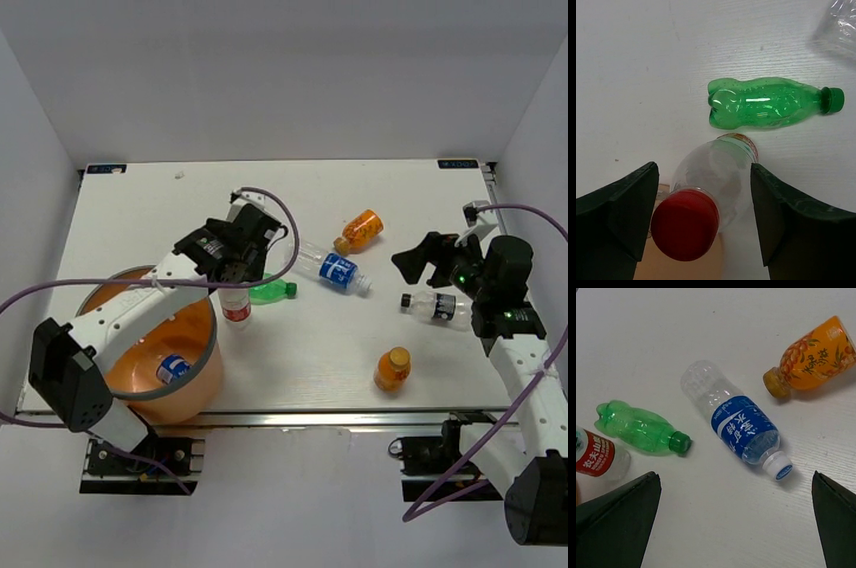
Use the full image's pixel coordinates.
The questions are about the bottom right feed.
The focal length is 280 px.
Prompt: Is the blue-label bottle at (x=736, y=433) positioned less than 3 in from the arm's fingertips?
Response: no

